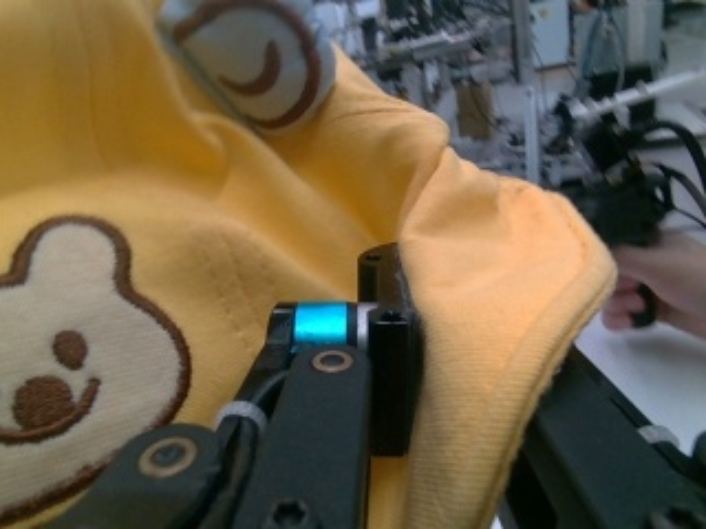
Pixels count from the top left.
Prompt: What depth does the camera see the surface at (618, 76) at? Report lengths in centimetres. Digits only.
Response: 255.2

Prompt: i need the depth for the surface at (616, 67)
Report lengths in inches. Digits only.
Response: 101.5

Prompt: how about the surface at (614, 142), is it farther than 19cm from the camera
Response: yes

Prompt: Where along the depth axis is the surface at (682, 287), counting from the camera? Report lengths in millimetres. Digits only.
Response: 330

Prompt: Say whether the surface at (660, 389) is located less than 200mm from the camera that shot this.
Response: no

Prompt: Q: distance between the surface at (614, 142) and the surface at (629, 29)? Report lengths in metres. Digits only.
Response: 2.788

